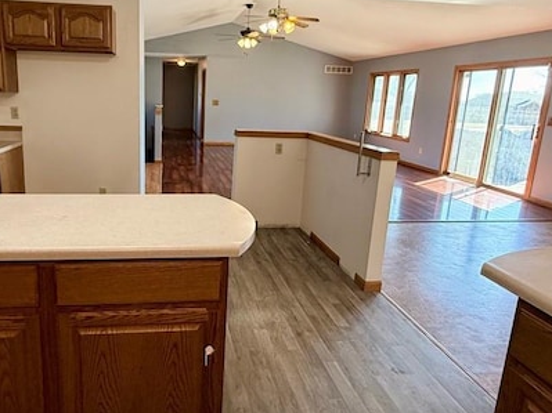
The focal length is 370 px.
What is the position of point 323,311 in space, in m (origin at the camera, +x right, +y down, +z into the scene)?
(0.27, 0.67, 2.61)

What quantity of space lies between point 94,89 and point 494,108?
5.95m

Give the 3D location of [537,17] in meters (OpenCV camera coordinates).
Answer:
(3.27, -2.45, 5.08)

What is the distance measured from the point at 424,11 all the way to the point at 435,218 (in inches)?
120

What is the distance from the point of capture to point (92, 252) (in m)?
1.09

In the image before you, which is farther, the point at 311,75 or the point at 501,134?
the point at 311,75

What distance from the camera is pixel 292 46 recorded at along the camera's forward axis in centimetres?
932

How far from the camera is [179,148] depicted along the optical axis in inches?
338

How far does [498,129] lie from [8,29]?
6667 millimetres

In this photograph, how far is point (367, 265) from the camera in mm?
2876

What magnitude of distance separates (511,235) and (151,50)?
7722 millimetres

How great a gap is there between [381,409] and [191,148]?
7567 mm

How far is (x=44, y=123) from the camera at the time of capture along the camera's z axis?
3.05m

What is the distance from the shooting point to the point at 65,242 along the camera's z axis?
1.10 metres

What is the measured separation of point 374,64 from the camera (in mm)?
9169

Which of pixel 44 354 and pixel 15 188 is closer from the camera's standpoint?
pixel 44 354

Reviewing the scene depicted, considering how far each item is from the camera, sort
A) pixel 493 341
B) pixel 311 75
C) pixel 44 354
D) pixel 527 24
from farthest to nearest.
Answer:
1. pixel 311 75
2. pixel 527 24
3. pixel 493 341
4. pixel 44 354

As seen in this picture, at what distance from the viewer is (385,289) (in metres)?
2.98

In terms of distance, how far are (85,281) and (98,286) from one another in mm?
46

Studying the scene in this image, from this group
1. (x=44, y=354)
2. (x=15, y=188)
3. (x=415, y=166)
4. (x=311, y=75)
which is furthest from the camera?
(x=311, y=75)

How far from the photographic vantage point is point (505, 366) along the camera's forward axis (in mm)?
1112

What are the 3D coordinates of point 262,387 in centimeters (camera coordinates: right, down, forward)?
(-9, 85, 190)

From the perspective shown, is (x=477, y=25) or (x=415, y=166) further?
(x=415, y=166)
